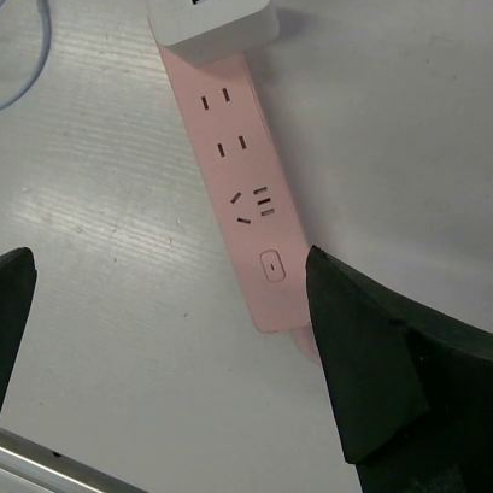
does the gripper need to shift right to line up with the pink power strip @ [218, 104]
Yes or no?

Yes.

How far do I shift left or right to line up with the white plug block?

Right: 1.6cm.

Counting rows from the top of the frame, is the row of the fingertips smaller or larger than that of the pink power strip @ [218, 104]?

Larger.

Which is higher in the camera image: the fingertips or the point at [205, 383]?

The fingertips.

